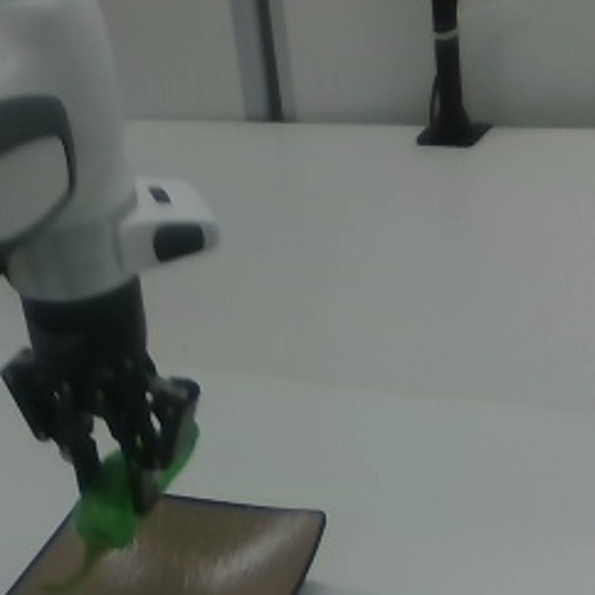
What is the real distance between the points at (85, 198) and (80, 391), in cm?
15.5
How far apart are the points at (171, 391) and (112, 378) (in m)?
0.039
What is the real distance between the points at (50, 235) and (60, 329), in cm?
6.8
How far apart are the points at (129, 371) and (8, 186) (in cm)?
18.8
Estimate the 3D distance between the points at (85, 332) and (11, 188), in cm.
14.2
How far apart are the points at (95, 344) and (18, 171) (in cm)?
15.6
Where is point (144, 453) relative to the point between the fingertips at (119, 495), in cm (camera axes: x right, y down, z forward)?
1.7, -2.9, -4.9
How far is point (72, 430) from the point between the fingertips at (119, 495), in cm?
6.5
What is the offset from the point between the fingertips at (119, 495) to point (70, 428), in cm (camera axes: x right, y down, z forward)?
-3.1, -4.5, -4.1
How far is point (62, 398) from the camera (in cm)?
95.7
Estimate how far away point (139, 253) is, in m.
0.875
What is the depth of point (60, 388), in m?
0.951
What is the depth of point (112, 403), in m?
0.939
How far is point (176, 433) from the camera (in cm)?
93.8
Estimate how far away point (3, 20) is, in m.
0.776
